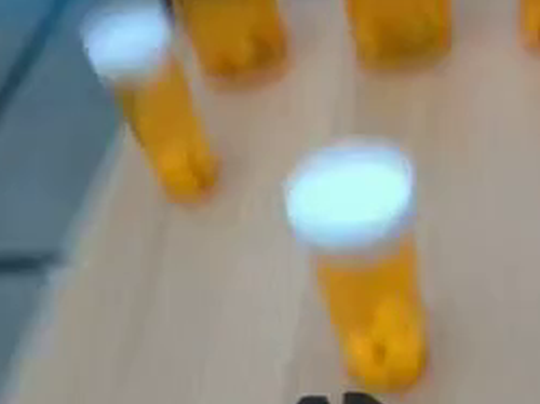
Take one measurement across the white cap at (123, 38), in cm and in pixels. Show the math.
Physical size ≈ 2.7 cm
Edges: (84, 46), (171, 29)
Size in the image = √((171 - 84)² + (46 - 29)²) = 89 px
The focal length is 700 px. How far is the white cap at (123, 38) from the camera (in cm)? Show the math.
Distance from the camera = focal length × physical size / size in the image = 700 × 2.7 / 89 = 21.2 cm
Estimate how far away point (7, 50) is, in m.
2.591
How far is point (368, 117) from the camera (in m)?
0.256
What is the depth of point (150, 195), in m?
0.259
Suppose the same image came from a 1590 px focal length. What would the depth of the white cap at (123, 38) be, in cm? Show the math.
Distance from the camera = focal length × physical size / size in the image = 1590 × 2.7 / 89 = 48.2 cm
